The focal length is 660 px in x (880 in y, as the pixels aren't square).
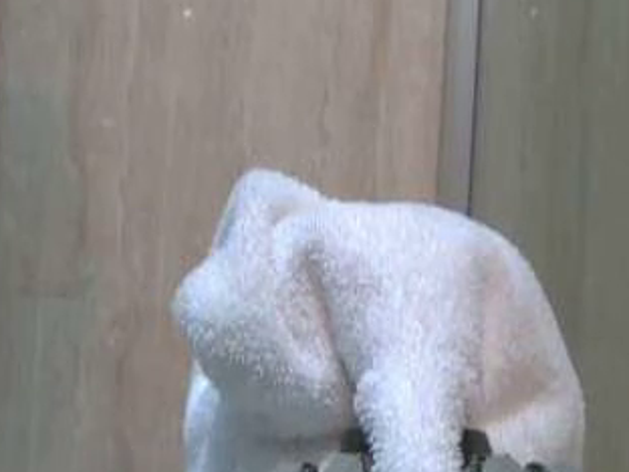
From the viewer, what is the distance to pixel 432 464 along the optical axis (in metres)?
0.166

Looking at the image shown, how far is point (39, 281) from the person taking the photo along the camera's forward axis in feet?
2.281

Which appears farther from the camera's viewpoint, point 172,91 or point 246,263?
point 172,91

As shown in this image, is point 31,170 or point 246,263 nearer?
point 246,263

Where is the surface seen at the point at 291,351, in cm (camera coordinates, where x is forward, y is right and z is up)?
(18.6, -0.6, -2.4)

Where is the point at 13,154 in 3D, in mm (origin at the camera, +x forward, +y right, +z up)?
(690, -302, 62)

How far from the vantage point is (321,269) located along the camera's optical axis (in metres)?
0.196

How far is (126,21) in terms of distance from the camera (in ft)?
2.289

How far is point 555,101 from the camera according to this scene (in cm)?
66.1

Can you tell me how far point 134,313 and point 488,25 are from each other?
1.496 feet

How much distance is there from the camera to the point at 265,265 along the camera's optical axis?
19.5 centimetres

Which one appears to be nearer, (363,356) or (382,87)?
(363,356)

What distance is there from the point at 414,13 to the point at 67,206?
15.71 inches

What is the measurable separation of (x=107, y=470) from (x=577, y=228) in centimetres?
51.1

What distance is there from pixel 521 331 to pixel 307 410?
0.068 metres

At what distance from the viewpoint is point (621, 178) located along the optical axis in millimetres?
545

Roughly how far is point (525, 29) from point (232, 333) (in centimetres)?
60.3

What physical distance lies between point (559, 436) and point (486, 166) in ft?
1.840

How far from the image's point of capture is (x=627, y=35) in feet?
1.793

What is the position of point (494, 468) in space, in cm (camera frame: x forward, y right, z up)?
(15.4, 4.3, -4.2)

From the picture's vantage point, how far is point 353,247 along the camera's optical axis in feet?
0.645
